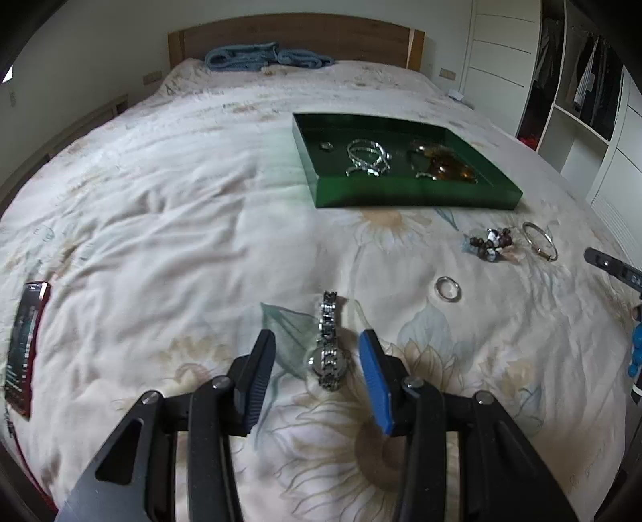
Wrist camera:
Does the floral quilt at (160, 224) lie beyond 0.4 meters of the camera? Answer: No.
How much extra distance from the camera does pixel (233, 176) have compared with the silver watch at (329, 345)? Round it. Reply in plain English. Answer: The gap is 0.11 meters.
What is the distance between the camera and the green tray at (417, 198)? Round it. Reply in plain English. Answer: The depth is 0.23 meters.
which is nearer, pixel (296, 295) or pixel (420, 391)
Reply in plain English. Answer: That's pixel (420, 391).
Could you check if pixel (210, 160) is closer to the camera than 0.6 meters? Answer: Yes.
How far does the camera sit from pixel (294, 441)? Round it. Reply in plain English. Answer: Estimated at 0.11 meters.
Which has more distance from the camera: pixel (310, 312) or pixel (333, 260)? Reply in plain English. Answer: Pixel (333, 260) is the more distant one.
